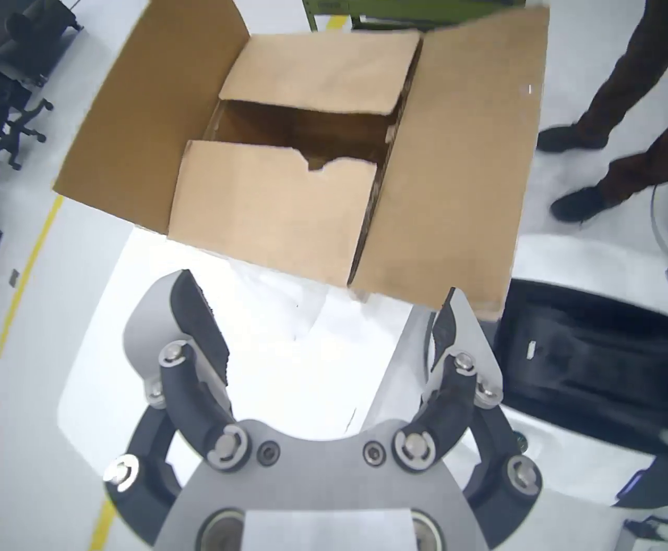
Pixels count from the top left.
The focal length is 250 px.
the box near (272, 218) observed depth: 26.8 cm
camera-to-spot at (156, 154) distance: 26.0 cm
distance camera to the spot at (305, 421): 37.9 cm
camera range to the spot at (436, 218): 20.1 cm
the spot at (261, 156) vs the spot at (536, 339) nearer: The spot at (261, 156)
